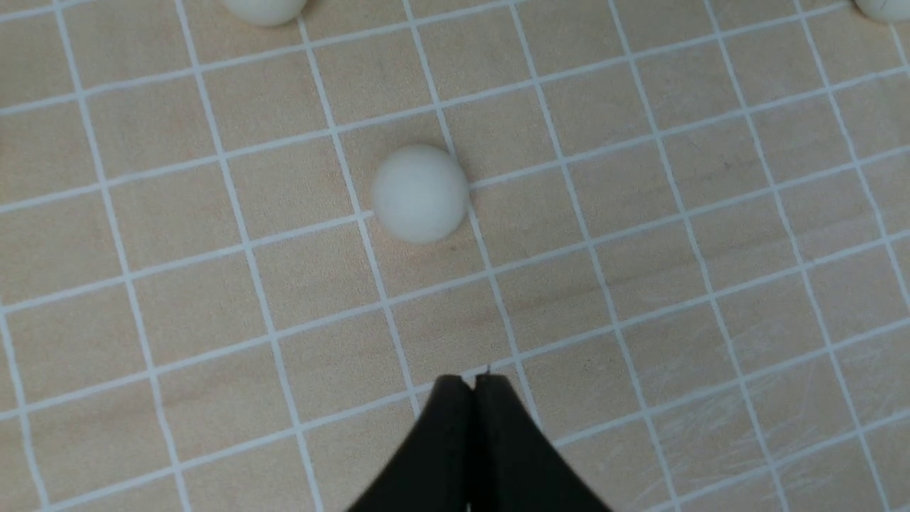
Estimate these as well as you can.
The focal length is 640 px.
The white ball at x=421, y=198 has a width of 3.8 centimetres.
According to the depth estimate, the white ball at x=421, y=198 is 24.8 centimetres from the camera.
